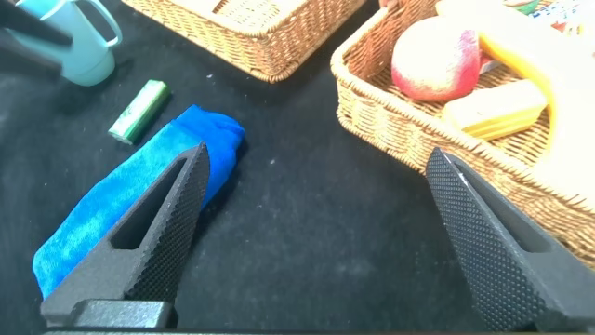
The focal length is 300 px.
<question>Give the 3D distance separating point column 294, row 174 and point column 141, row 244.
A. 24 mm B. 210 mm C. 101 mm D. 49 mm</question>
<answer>B</answer>
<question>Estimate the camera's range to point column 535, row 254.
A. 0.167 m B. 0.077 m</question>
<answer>B</answer>
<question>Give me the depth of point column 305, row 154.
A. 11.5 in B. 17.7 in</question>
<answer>A</answer>
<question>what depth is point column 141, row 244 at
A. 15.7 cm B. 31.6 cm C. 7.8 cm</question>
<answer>C</answer>
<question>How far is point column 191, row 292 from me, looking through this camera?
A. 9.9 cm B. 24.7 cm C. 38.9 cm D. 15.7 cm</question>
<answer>B</answer>
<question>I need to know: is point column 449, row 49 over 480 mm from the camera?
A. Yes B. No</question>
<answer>B</answer>
